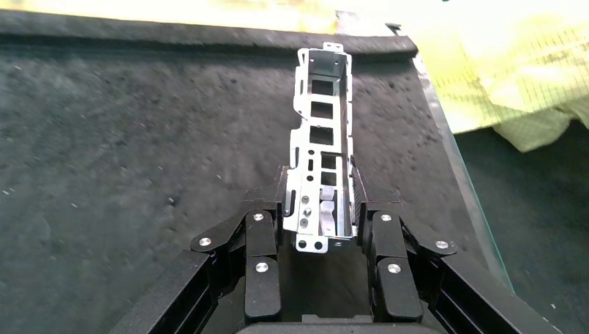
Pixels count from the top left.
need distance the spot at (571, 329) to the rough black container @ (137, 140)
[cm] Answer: ~37.2 centimeters
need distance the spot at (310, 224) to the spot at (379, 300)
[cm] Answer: ~5.5 centimeters
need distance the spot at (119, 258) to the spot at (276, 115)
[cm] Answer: ~11.9 centimeters
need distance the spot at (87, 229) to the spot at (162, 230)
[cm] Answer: ~3.4 centimeters
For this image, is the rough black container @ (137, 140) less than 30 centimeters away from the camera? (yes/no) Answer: Yes
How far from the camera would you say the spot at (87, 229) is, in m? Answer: ~0.155 meters
